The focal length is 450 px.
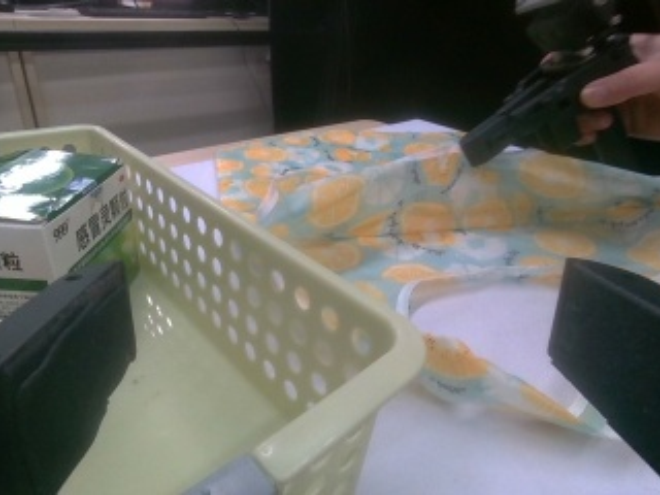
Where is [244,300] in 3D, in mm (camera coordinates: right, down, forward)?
(-40, 24, 204)

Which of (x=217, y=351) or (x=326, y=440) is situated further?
(x=217, y=351)

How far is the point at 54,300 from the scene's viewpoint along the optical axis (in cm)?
7.0

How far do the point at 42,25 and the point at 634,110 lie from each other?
3.680 ft

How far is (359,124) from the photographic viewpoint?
0.708m

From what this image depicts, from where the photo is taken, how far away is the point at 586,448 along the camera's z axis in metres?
0.212

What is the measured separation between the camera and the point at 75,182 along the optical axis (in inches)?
8.75

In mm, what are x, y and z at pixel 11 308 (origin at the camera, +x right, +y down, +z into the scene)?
(-152, 29, 202)

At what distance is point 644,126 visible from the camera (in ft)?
1.225

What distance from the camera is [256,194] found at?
40.3 cm

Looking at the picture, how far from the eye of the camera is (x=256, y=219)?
0.363 metres

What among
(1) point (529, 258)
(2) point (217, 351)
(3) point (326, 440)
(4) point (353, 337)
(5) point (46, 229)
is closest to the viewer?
(3) point (326, 440)

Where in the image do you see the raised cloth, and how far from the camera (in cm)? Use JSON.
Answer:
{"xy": [438, 207], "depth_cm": 38.0}

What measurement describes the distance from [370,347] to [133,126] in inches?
60.33

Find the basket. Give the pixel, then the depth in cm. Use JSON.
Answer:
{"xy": [345, 341], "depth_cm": 16.0}

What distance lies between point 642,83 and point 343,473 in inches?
12.90

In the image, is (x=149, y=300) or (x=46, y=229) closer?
(x=46, y=229)

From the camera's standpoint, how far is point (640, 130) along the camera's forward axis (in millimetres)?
377

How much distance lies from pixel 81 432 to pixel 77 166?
0.213 meters
